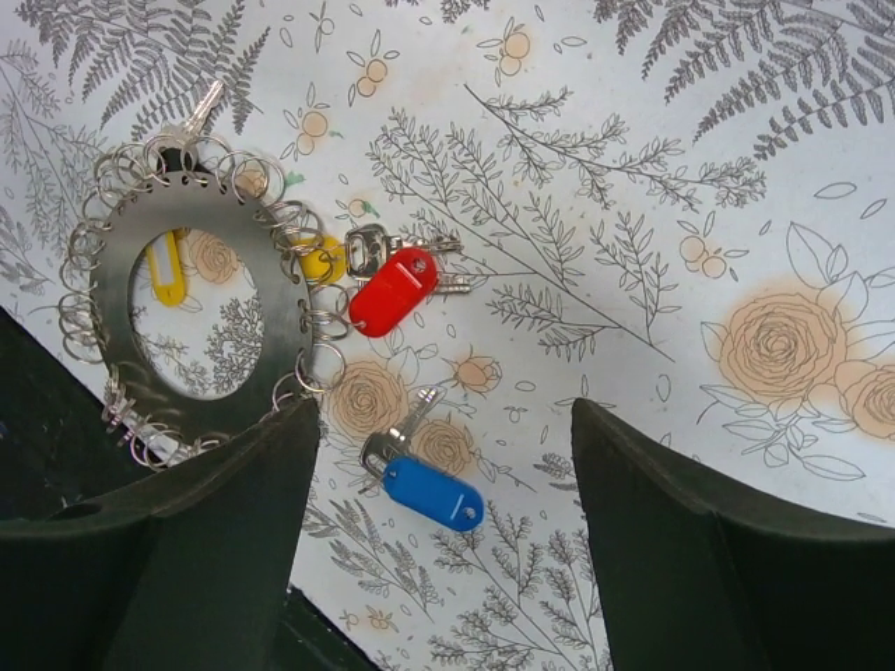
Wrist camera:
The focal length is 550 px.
> left or right: which way does the yellow tag near (165, 271) go to reach the red key near (406, 280)?
Right.
> which direction does the blue key near (414, 485) need to be dragged to reach the yellow tag near (165, 271), right or left?
Left.
> Which direction on screen, down or up, brings the red key near (406, 280) to the blue key near (414, 485)?
Down.
